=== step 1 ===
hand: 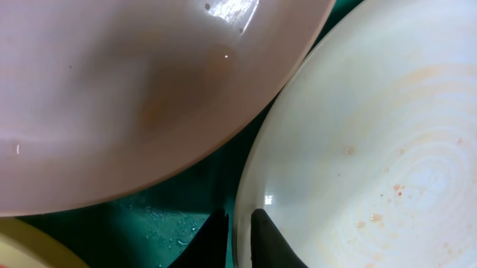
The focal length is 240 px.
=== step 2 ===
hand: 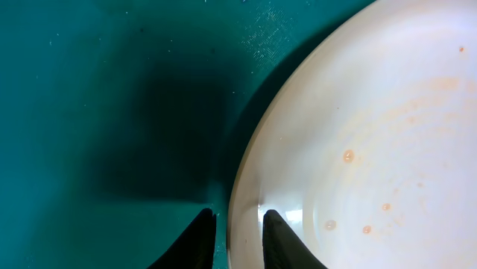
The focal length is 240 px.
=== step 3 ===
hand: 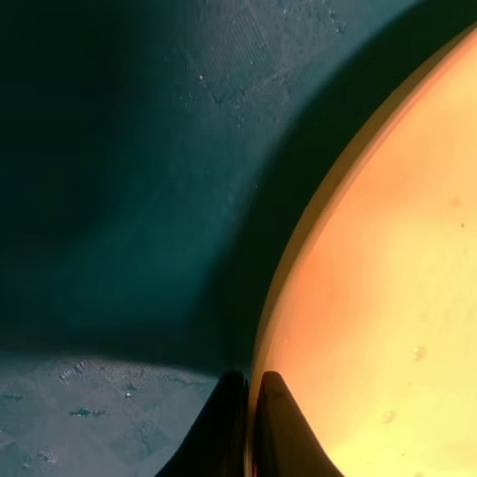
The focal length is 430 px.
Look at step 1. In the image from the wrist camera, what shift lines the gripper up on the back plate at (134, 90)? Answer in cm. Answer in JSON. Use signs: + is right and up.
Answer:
{"right_cm": -3.5, "up_cm": 5.0}
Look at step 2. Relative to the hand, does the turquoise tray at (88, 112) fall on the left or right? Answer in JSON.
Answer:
{"value": "left"}
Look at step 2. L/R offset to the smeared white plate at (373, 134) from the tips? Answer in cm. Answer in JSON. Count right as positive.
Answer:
{"right_cm": 6.1}
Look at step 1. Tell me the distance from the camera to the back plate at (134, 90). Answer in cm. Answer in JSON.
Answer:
{"value_cm": 8.3}
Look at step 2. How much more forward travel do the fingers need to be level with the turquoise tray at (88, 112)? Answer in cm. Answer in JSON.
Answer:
{"value_cm": 1.6}
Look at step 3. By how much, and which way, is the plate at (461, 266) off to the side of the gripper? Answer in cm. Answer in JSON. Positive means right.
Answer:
{"right_cm": 5.3}
